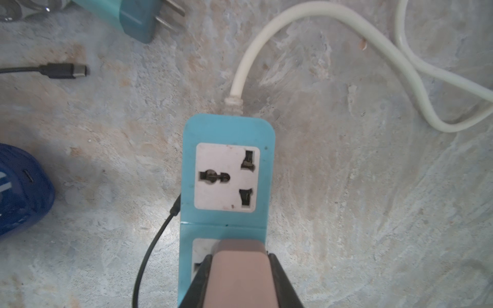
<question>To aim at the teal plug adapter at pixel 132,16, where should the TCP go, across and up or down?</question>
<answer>Left by 0.061 m, up by 0.114 m</answer>
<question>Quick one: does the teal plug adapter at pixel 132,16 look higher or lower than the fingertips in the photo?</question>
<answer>Higher</answer>
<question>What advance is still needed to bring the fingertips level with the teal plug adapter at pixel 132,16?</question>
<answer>0.059 m</answer>
